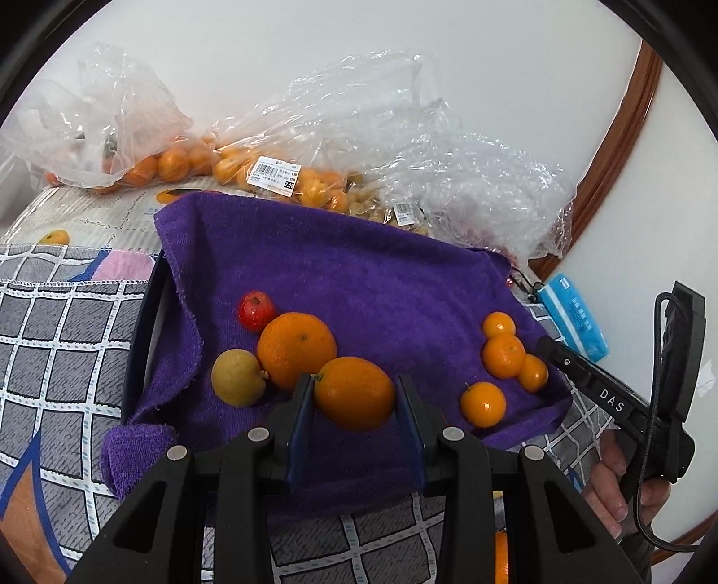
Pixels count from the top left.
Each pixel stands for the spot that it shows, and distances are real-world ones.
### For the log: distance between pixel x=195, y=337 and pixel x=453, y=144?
About 13.2 inches.

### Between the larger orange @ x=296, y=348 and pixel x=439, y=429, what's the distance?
About 3.0 inches.

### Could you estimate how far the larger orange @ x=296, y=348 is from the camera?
About 5.0 inches.

